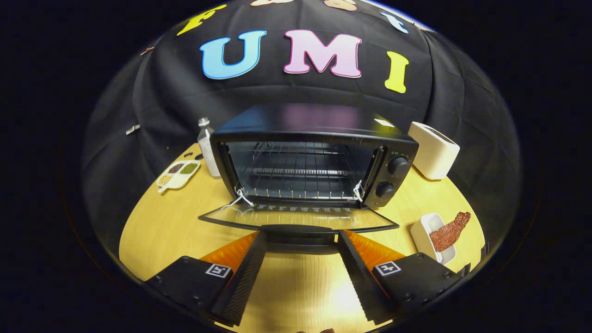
Range to the black toaster oven located at <319, 134> (cm)? Number only.
=> 18.5
Range to pixel <273, 64> (cm)? Number only.
=> 46.5
Range to pixel <317, 272> (cm)? Number only.
=> 19.4
Range to pixel <317, 168> (cm)? Number only.
=> 35.5
Range to pixel <369, 126> (cm)? Number only.
=> 21.4
